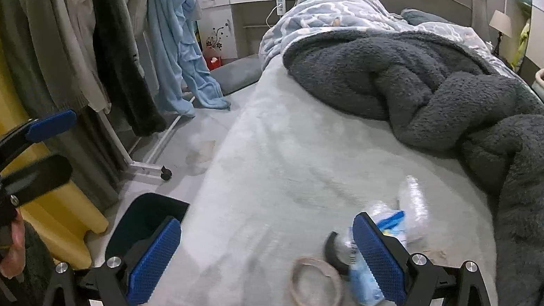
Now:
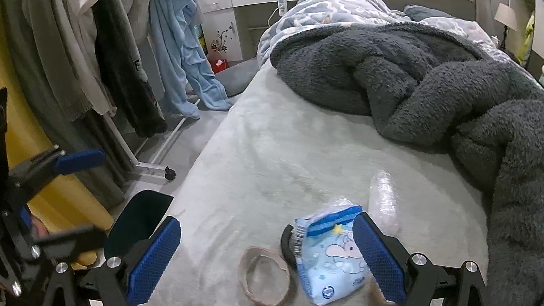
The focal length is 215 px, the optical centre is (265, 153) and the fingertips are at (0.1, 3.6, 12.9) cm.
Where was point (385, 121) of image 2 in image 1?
[405, 128]
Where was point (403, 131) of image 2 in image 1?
[421, 138]
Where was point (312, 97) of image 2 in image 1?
[331, 100]
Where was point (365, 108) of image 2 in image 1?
[382, 114]
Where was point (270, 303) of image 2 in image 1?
out of view
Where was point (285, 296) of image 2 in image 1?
[337, 304]
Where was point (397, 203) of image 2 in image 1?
[428, 207]
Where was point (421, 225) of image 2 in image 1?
[439, 225]
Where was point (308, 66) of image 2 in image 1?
[330, 69]
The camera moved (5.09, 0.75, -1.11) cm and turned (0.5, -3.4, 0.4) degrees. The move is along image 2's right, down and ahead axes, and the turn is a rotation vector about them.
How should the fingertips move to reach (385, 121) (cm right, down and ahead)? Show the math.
Same point in image 1: (405, 128)
Lens distortion: too large to triangulate
Estimated depth ~ 26.9 cm
Right of the camera ~ 17.1 cm
Down from the camera ~ -4.5 cm
Offset = (right, down, depth) - fingertips = (17.1, -4.5, 26.9) - (0.1, 3.6, 12.9) = (17.0, -8.1, 14.0) cm
Between the fingers? no
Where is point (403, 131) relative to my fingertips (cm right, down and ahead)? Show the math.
Same point in image 1: (421, 138)
Lens distortion: too large to triangulate
Estimated depth ~ 24.4 cm
Right of the camera ~ 18.5 cm
Down from the camera ~ -2.8 cm
Offset = (right, down, depth) - fingertips = (18.5, -2.8, 24.4) - (0.1, 3.6, 12.9) = (18.4, -6.4, 11.5) cm
Between the fingers? no
